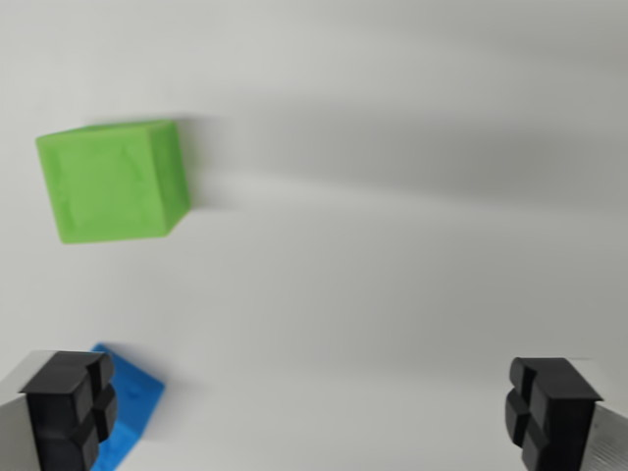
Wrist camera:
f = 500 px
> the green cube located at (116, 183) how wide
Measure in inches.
2.8 inches or so.
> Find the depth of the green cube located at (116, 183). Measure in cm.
Its depth is about 24.6 centimeters.
